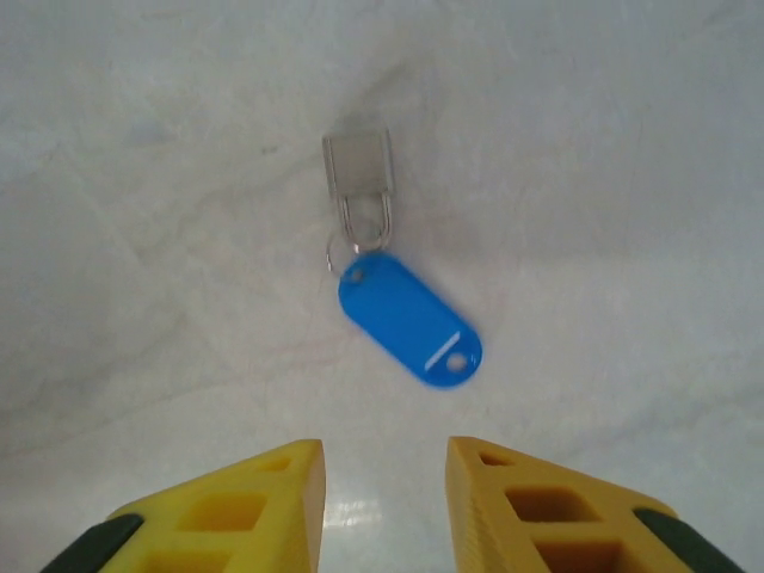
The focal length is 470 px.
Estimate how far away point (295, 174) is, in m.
0.134
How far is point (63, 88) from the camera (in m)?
0.131
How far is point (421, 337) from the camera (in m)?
0.137
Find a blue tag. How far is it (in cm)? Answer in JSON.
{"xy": [383, 297], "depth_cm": 13.5}
